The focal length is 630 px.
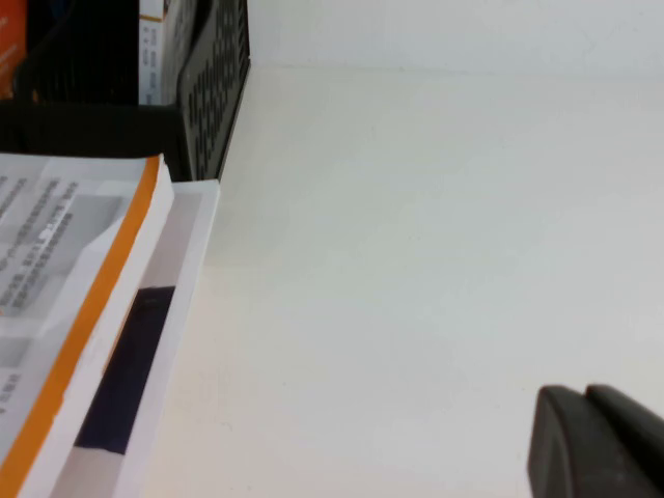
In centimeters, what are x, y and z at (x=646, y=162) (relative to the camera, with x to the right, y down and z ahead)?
(23.9, -7.6, 47.9)

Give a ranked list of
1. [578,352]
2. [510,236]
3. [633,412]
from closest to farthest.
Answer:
1. [633,412]
2. [578,352]
3. [510,236]

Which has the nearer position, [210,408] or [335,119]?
[210,408]

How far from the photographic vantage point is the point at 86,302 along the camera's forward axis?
0.747ft

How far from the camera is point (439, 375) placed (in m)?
0.323

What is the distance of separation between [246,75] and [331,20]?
3.50 inches

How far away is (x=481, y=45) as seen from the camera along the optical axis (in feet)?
1.869

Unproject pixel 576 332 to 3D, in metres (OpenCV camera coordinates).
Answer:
(0.136, 0.038, 0.349)

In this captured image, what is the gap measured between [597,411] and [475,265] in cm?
28.8

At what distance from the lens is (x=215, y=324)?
0.342m

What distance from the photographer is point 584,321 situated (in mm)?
355

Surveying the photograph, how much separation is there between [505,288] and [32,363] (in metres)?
0.259

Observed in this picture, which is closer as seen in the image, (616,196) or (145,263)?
(145,263)

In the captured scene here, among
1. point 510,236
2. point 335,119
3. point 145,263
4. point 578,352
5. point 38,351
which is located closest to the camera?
point 38,351

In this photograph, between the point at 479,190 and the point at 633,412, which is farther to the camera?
the point at 479,190

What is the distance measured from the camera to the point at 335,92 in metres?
0.543

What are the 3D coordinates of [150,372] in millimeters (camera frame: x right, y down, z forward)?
(-71, 44, 252)

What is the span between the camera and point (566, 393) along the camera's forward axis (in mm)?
109

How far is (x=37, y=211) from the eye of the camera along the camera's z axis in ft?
0.880

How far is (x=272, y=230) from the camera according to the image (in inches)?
15.87

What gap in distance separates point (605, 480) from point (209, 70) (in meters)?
0.364

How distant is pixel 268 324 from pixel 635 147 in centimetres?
33.3

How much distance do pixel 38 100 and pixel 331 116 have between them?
9.11 inches
